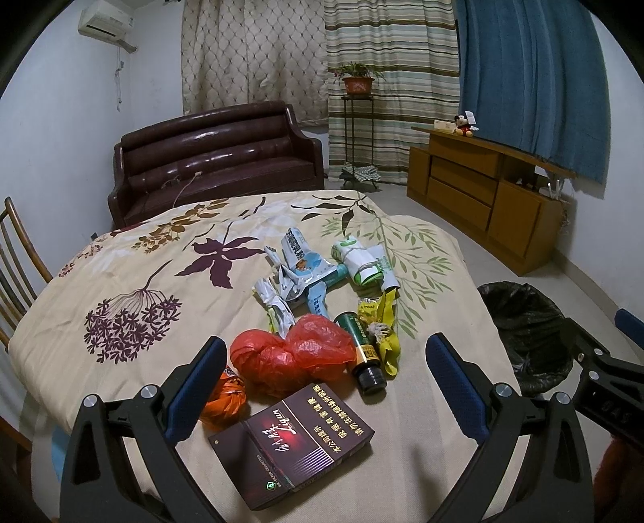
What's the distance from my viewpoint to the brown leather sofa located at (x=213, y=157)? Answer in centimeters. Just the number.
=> 198.5
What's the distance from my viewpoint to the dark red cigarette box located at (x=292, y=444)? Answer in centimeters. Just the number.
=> 11.8
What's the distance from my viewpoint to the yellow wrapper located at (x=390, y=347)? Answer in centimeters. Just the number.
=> 17.7
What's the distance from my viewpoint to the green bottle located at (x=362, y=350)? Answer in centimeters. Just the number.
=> 17.7
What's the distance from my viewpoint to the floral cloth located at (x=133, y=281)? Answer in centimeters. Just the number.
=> 28.4
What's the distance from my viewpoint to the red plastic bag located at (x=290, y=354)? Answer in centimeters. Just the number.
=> 15.8
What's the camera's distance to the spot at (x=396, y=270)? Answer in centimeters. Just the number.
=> 28.7
